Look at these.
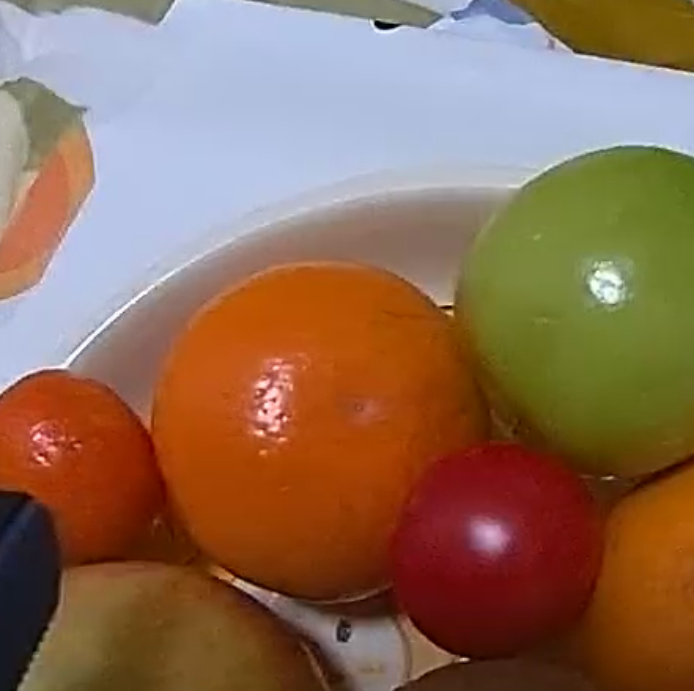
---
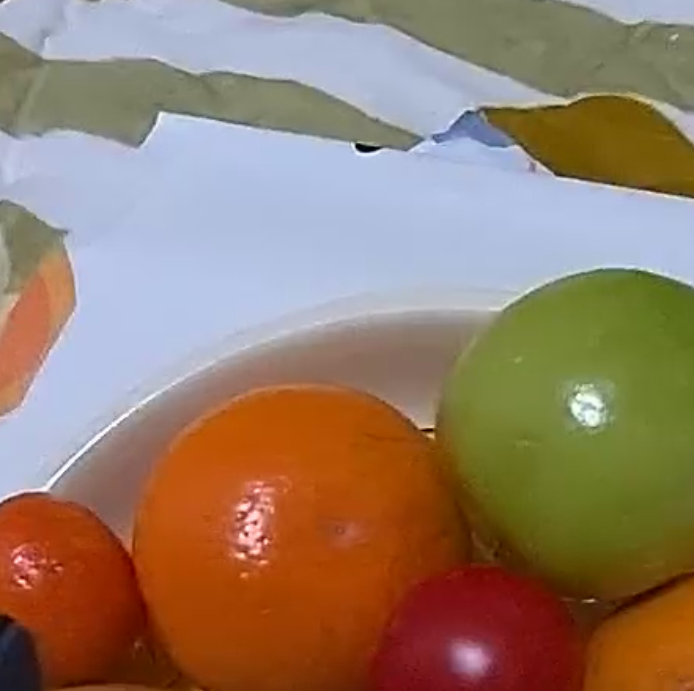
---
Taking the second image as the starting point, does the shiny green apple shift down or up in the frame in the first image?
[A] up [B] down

A

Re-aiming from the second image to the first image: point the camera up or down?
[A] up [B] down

B

